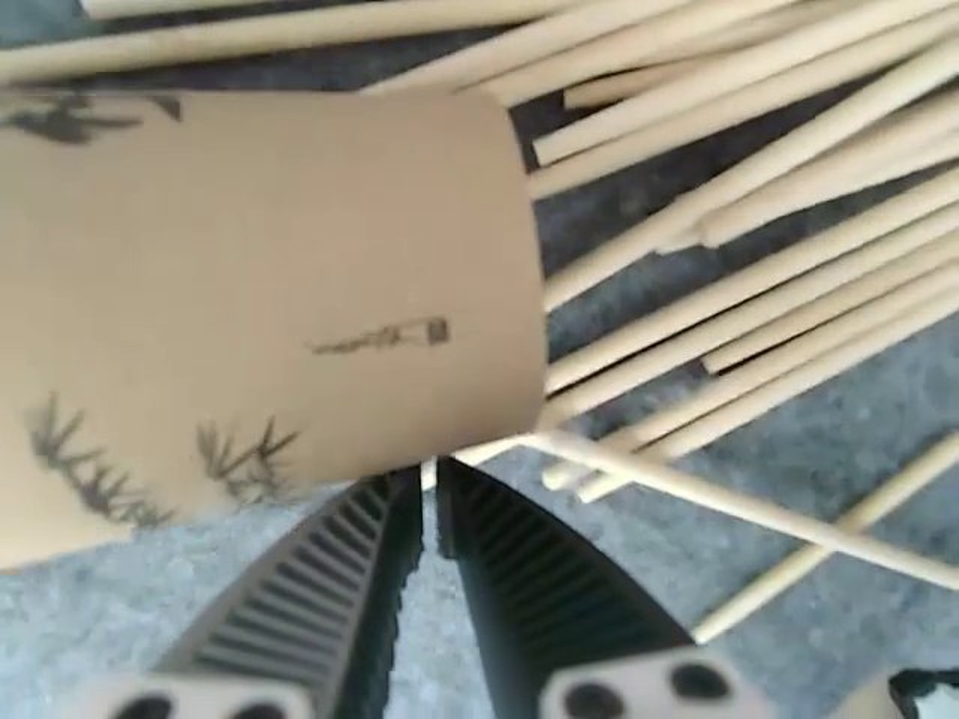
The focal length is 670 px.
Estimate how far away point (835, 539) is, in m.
0.166
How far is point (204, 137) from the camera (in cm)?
8.6
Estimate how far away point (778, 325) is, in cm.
14.7
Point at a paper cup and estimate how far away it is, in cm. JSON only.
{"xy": [253, 285], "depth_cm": 8.4}
